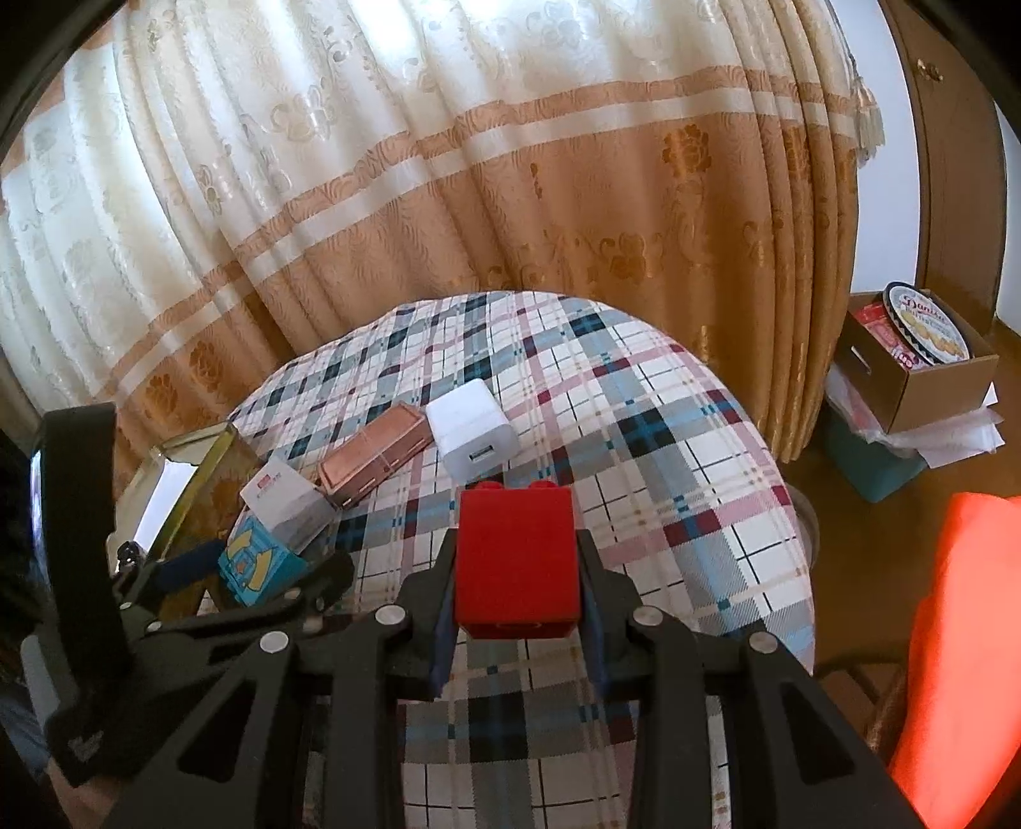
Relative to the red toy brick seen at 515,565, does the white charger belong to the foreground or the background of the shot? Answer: the background
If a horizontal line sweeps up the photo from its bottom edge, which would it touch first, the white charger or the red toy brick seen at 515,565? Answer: the red toy brick
